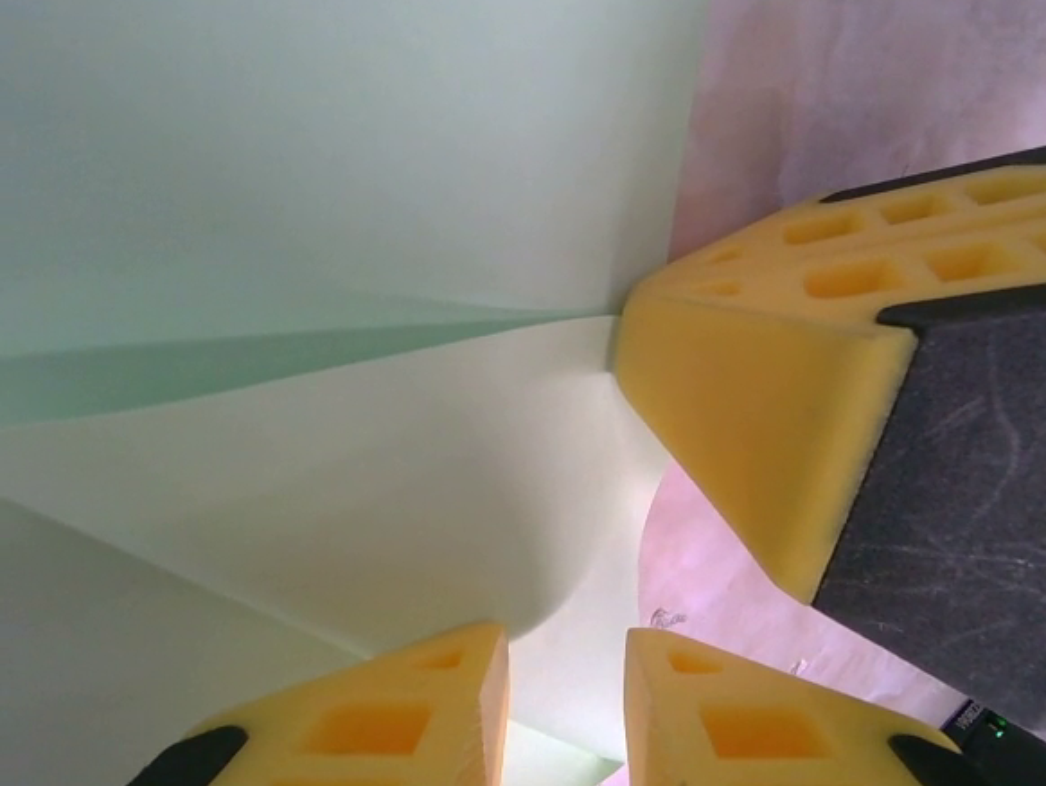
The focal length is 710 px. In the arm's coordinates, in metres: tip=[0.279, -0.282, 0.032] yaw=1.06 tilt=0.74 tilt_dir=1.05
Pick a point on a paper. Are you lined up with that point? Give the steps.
Paper: at (385, 502)
Spot straight below the gripper: (489, 589)
Gap right in the image ≈ -0.014 m
Gap up in the image ≈ 0.021 m
Image right, in the arm's axes = (cos(yaw), sin(yaw)) = (cos(1.06), sin(1.06)) = (0.489, 0.872)
Image up, in the arm's axes = (-sin(yaw), cos(yaw)) = (-0.872, 0.489)
Move = gap right * image right + gap up * image up = -0.014 * (0.489, 0.872) + 0.021 * (-0.872, 0.489) = (-0.025, -0.002) m
Goal = tip + move = (0.279, -0.282) + (-0.025, -0.002) = (0.254, -0.284) m
Length of the move = sqrt((-0.025)^2 + (-0.002)^2) = 0.025 m
Lined up (within 0.02 m)? 0.025 >= 0.02, so no
